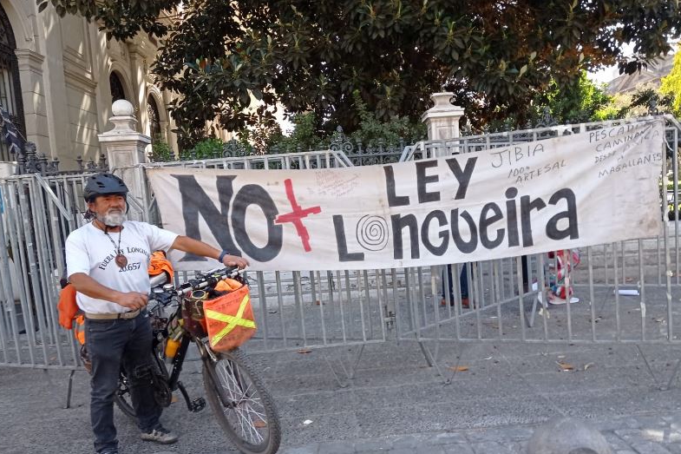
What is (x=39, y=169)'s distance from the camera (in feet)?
21.2

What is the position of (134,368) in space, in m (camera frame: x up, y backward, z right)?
(-0.96, -3.68, -1.39)

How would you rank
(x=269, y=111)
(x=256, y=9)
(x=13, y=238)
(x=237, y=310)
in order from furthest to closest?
(x=269, y=111) > (x=256, y=9) > (x=13, y=238) > (x=237, y=310)

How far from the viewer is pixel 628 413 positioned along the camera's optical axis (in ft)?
12.1

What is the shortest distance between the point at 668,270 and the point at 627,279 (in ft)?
13.7

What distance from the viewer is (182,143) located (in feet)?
37.3

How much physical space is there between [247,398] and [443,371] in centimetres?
203

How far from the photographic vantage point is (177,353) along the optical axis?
3720mm

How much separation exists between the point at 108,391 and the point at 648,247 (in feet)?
23.4

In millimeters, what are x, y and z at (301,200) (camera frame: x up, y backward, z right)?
(214, -4272, -309)

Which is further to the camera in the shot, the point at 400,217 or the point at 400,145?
the point at 400,145

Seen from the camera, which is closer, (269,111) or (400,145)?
(400,145)

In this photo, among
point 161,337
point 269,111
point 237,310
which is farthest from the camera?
point 269,111

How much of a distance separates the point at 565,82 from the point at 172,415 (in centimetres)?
732

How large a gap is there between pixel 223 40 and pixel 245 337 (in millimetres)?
9094

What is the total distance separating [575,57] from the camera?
27.8 ft

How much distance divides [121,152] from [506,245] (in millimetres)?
4751

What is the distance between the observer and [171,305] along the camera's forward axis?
3.83m

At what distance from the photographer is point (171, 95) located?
2158 cm

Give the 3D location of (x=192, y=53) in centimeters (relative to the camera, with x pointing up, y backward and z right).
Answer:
(345, -1075, -295)

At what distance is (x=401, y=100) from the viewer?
9240 millimetres

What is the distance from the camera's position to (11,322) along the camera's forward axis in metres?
4.89
